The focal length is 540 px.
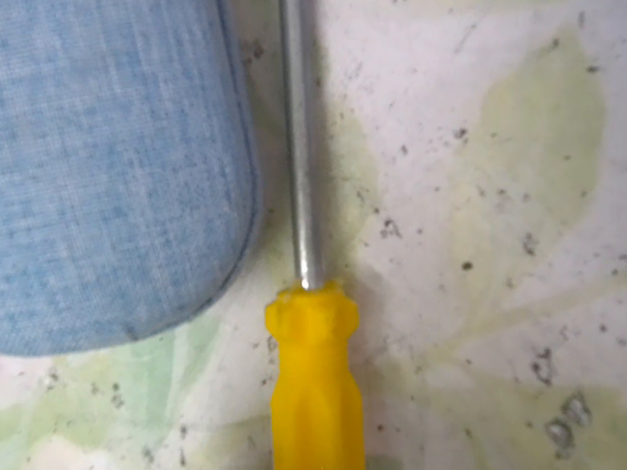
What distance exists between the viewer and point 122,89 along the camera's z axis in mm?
77

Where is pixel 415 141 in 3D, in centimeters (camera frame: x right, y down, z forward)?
(1.9, -1.7, 10.3)

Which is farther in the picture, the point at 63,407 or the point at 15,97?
the point at 63,407

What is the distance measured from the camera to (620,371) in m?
0.104

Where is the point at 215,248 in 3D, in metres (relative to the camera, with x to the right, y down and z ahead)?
(-0.016, 0.002, 0.086)

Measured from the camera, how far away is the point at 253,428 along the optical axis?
0.377 feet

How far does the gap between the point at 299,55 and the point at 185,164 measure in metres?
0.034

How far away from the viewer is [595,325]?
10.3 cm

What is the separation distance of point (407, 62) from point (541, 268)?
0.045 metres

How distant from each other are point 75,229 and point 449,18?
2.91 inches

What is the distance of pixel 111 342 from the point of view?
0.293 feet

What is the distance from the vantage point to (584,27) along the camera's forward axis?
0.097 meters

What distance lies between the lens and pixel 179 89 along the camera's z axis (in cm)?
7.9

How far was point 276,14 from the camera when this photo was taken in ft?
0.340

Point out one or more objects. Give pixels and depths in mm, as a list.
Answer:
- screwdriver (315, 427): 98 mm
- grey-blue case (18, 38): 75 mm

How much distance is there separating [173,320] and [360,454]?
4.2cm

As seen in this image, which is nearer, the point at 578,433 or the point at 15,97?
the point at 15,97
